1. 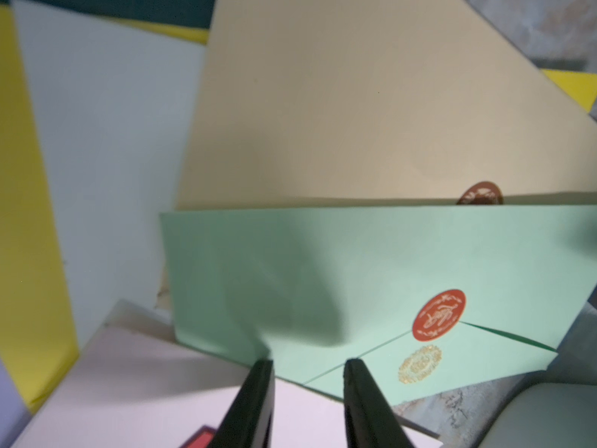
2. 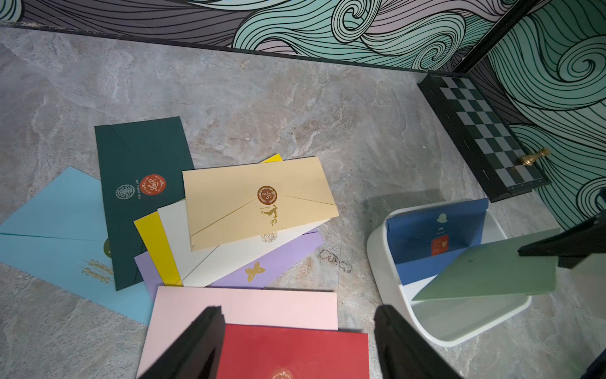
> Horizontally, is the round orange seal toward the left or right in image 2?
left
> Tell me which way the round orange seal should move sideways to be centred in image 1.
left
